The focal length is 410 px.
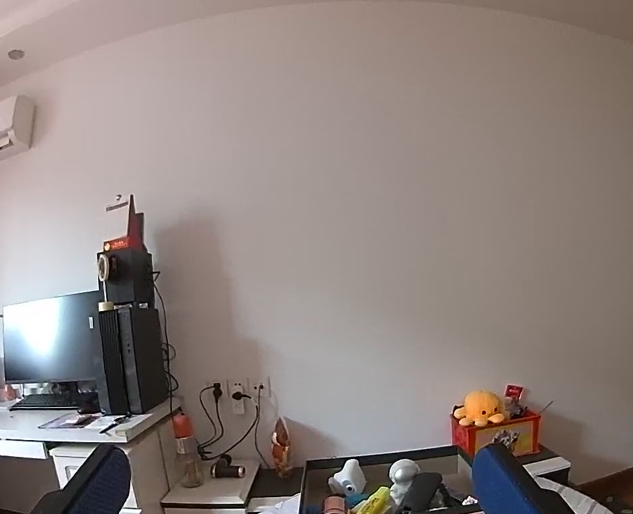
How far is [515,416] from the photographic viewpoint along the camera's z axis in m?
1.387

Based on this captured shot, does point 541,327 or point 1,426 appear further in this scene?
point 541,327

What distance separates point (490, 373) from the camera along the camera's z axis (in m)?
1.545

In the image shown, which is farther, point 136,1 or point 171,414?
point 136,1

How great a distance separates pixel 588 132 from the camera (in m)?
1.748

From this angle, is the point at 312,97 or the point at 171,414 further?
the point at 312,97

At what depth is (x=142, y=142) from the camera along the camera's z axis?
1.711 meters

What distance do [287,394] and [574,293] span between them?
134.0 centimetres

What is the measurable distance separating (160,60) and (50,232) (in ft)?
3.214

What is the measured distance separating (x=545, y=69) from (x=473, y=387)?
167.1 cm

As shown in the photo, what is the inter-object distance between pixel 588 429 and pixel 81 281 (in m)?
2.401

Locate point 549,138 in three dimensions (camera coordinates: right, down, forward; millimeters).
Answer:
(1119, -618, 1732)

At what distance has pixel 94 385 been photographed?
142.2 cm

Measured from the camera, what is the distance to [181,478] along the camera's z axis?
1.243 meters

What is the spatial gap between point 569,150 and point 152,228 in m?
1.966

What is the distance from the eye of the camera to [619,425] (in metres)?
1.503

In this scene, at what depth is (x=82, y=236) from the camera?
5.372ft

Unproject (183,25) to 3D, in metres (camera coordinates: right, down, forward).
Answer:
(-0.650, -1.220, 1.824)

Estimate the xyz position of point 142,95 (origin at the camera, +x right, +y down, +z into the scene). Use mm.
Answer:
(-808, -803, 1756)

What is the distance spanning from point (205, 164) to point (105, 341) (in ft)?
2.762

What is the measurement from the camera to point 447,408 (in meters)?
1.520
